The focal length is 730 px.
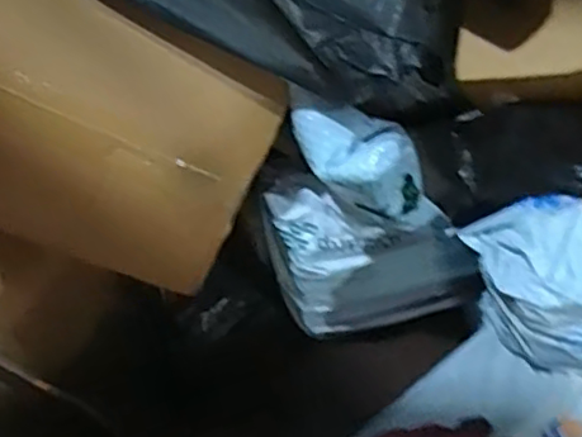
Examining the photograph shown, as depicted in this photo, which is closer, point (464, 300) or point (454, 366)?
point (454, 366)

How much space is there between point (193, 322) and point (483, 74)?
379mm

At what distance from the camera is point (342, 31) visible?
0.530m

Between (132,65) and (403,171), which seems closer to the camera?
(132,65)

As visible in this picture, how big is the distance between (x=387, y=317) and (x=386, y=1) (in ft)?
1.202

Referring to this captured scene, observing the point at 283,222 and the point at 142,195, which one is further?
the point at 283,222

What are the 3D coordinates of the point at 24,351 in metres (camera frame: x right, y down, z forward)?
(-0.242, 0.119, 0.693)

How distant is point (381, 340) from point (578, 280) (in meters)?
0.290

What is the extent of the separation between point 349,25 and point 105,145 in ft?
0.678

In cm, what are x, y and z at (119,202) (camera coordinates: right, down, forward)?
(-13.3, -1.4, 57.7)

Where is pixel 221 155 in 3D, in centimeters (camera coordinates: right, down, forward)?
(-5.5, -5.1, 58.0)

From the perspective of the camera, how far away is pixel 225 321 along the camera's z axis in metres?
0.767

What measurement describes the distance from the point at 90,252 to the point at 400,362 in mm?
346

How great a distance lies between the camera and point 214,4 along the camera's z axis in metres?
0.531

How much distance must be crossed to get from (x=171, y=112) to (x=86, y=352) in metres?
0.285

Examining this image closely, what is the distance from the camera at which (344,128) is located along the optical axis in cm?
57.9

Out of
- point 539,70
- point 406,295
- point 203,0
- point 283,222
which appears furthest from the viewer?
point 406,295

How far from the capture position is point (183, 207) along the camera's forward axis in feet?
1.919

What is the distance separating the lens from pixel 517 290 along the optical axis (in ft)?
1.705

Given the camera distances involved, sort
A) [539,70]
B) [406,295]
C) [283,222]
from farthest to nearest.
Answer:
1. [406,295]
2. [283,222]
3. [539,70]

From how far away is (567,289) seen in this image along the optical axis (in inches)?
20.25

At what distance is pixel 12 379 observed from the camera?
0.722 meters

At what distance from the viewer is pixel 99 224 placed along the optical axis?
582 mm
